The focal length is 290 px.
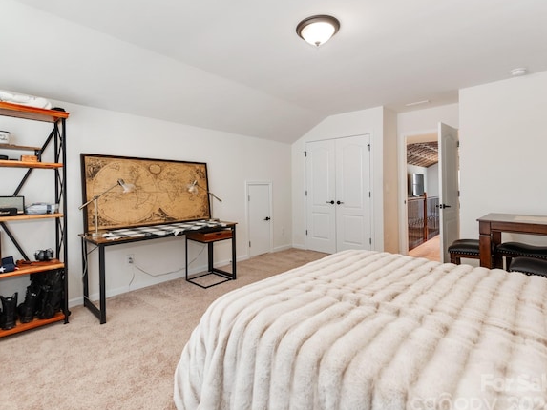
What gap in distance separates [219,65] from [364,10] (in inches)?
59.2

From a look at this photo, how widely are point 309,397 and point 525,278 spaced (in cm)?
147

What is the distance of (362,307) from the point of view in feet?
4.03

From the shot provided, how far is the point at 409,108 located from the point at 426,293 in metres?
3.98

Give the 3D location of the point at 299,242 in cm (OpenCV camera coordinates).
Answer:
(51, 75, 572)

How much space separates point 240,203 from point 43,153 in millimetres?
2622

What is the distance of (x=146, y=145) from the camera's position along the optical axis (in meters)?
3.58

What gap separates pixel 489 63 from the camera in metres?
2.93

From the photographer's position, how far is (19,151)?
2.67 meters

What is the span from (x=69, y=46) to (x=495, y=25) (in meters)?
3.45

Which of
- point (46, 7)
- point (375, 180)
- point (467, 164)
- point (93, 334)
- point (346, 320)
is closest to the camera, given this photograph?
point (346, 320)

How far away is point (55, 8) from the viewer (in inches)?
78.2

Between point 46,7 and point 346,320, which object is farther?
point 46,7

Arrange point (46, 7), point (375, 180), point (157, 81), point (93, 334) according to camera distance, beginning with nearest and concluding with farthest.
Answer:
point (46, 7)
point (93, 334)
point (157, 81)
point (375, 180)

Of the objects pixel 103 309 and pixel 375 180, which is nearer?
pixel 103 309

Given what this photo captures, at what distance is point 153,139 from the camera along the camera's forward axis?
3.64m

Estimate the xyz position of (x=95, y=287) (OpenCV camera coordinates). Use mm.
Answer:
(-1963, 912, 3176)

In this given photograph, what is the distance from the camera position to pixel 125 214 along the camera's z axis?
333 centimetres

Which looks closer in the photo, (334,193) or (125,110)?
(125,110)

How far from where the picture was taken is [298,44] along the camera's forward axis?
2.49 metres

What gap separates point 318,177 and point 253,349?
4504mm

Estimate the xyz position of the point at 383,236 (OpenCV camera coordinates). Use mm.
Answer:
(1738, 506, 4536)

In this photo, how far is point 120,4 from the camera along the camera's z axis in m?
1.93
